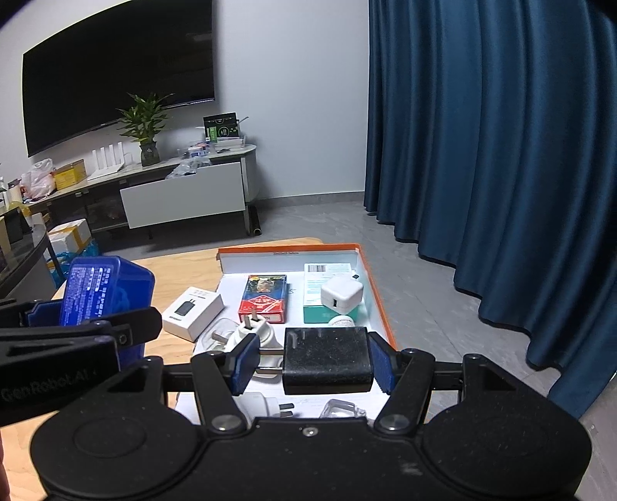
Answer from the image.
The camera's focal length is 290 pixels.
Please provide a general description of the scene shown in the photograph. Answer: A gripper holds a dark rectangular object above a shallow white container that holds small boxes and white plugs, resting on a wooden surface. Behind it are a low cabinet with a potted plant and a large wall-mounted screen. A long curtain hangs on the right side of the room.
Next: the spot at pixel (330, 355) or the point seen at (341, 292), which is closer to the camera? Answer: The spot at pixel (330, 355).
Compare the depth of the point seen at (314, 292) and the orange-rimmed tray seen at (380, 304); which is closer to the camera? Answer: The orange-rimmed tray.
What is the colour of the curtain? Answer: Dark blue.
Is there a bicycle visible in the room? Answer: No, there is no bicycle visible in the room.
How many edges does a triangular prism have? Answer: A triangular prism has nine edges.
